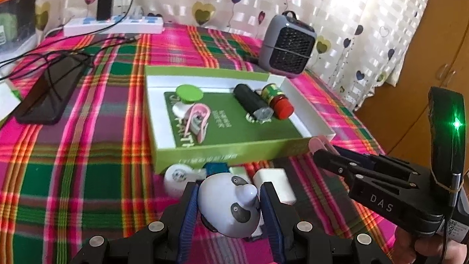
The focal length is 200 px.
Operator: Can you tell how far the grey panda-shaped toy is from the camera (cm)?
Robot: 10.4 cm
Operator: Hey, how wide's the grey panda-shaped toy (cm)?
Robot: 3.3 cm
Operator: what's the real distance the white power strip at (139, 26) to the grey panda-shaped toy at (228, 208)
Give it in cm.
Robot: 45.4 cm
